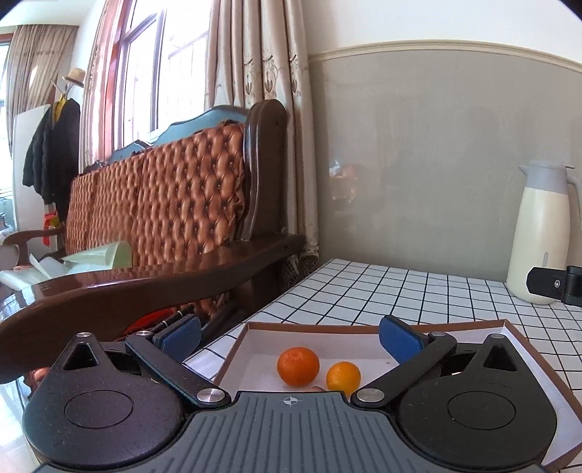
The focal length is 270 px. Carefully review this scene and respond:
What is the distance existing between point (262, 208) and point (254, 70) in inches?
15.56

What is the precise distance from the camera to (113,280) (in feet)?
0.906

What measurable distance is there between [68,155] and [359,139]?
6.461 ft

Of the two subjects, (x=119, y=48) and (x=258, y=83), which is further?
(x=119, y=48)

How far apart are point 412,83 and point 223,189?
20.10 inches

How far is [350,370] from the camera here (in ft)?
0.775

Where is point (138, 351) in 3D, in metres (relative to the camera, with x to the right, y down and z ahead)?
(-0.050, 0.033, 0.076)

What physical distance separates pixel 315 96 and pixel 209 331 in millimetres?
622

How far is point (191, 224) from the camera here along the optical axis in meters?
0.632

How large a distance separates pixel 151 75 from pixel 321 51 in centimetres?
105.0

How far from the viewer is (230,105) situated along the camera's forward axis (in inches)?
26.33

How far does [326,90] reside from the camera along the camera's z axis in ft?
2.011

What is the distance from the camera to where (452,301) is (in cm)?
41.7

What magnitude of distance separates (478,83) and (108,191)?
1.329 meters

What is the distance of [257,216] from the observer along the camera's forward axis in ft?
1.909

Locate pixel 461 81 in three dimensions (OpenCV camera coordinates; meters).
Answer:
(0.388, -0.388, 0.439)

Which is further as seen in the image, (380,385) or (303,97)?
(303,97)

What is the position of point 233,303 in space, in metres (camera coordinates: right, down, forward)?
(-0.124, 0.113, 0.575)

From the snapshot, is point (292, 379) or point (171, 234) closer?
point (292, 379)

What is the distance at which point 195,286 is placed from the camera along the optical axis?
1.246 ft

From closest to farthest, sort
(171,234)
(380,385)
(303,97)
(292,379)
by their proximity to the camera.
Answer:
(380,385)
(292,379)
(303,97)
(171,234)

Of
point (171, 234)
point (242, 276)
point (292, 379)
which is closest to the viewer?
point (292, 379)

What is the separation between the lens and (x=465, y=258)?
536 mm
